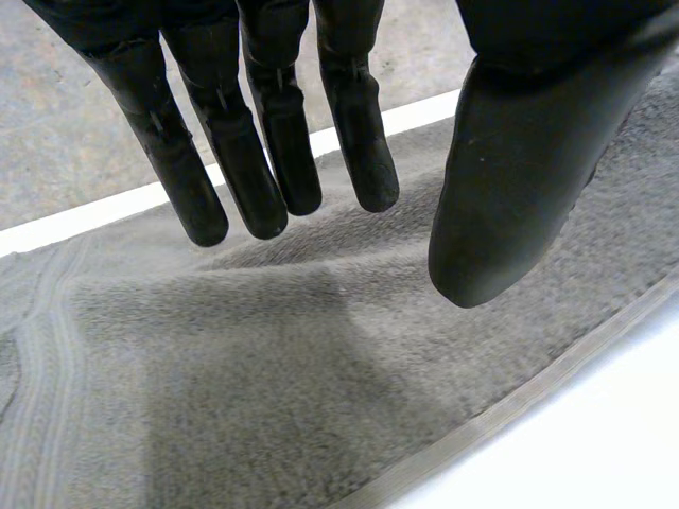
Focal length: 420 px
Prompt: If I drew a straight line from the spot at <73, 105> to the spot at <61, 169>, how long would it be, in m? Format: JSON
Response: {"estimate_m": 0.090}

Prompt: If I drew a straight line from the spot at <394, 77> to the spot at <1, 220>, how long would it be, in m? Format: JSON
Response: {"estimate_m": 0.648}

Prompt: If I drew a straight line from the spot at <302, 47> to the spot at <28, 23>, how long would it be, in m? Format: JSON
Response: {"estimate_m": 0.360}

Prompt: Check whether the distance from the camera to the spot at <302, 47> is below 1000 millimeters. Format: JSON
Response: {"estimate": true}

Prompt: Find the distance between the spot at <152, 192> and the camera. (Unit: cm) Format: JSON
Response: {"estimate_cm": 59.3}

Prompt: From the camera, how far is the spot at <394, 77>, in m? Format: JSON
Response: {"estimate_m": 0.740}

